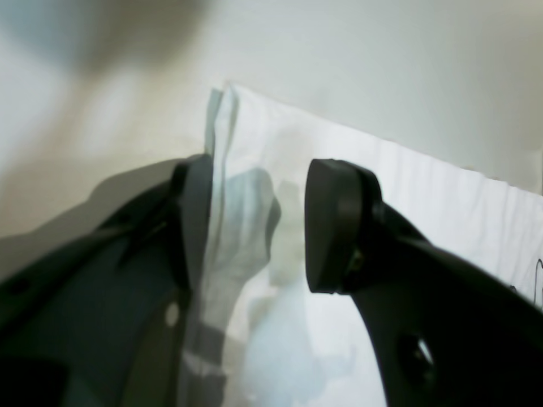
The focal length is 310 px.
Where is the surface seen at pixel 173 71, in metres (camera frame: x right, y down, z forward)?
(-0.035, -0.047, 0.110)

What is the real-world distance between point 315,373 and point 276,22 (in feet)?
0.53

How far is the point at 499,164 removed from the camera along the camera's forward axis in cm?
23.6

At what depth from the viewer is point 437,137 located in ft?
0.64

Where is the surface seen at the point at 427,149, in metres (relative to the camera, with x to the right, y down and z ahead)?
(0.096, -0.033, 0.190)

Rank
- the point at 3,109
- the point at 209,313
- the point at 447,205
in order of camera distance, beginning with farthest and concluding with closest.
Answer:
the point at 447,205, the point at 209,313, the point at 3,109

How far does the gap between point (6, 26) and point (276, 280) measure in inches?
4.88

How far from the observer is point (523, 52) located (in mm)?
250

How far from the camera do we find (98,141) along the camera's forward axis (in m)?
0.10

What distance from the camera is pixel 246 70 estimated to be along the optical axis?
0.413 feet

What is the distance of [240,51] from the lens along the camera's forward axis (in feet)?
0.41

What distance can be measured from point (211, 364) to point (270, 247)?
5.3cm

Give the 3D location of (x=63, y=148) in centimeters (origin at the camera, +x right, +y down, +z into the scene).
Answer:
(-6.4, -1.7, 9.3)

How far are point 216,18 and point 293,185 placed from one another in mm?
73

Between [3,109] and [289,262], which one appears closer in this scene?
[3,109]

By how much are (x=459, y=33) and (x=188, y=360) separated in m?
0.25

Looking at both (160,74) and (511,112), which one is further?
(511,112)

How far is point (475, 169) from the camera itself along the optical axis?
0.22m

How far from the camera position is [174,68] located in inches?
4.33

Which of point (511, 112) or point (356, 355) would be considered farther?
point (511, 112)

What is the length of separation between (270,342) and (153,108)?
0.11 meters

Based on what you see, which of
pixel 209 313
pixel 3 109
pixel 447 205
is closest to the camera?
pixel 3 109

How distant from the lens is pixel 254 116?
0.13 m
